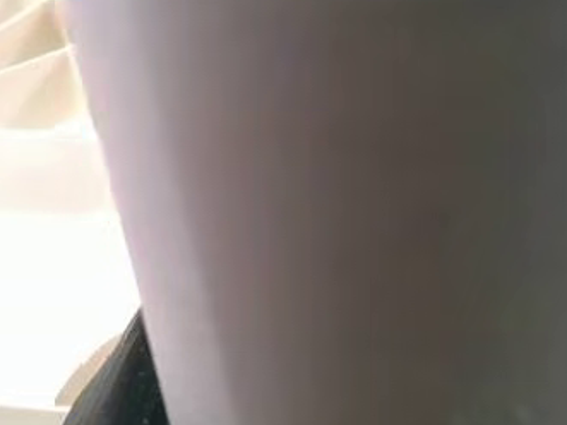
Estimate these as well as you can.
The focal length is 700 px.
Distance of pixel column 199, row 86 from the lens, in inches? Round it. 2 inches
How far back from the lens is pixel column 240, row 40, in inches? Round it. 2 inches
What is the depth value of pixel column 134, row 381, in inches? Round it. 3 inches
